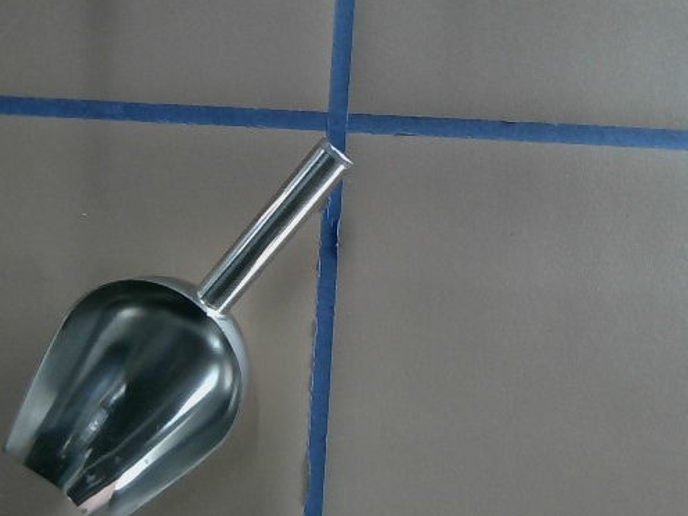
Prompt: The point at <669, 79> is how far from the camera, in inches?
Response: It's about 13.1 in away.

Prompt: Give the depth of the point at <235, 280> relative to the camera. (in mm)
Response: The point at <235, 280> sits about 298 mm away.

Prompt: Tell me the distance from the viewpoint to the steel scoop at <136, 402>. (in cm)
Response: Around 31.8 cm.

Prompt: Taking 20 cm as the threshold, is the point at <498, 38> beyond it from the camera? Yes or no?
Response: yes

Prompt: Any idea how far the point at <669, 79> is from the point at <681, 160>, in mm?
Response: ~42 mm

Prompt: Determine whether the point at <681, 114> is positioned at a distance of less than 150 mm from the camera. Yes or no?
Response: no

